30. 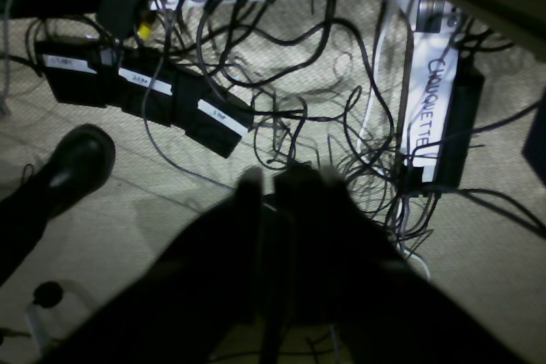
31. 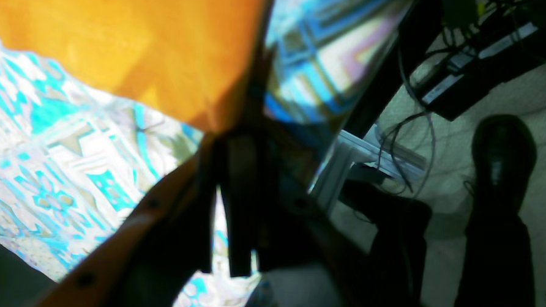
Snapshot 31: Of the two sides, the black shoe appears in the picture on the right.
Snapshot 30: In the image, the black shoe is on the left.
